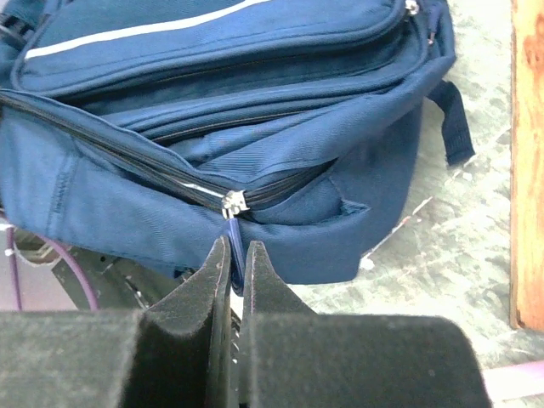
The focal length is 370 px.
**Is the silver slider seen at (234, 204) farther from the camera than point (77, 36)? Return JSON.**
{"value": false}

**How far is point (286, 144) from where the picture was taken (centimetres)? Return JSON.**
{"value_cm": 16.2}

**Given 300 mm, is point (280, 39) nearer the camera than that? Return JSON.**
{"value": true}

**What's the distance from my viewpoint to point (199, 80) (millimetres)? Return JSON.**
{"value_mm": 193}

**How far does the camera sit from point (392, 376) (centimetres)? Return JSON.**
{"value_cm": 3.1}

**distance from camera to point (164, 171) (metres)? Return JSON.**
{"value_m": 0.161}

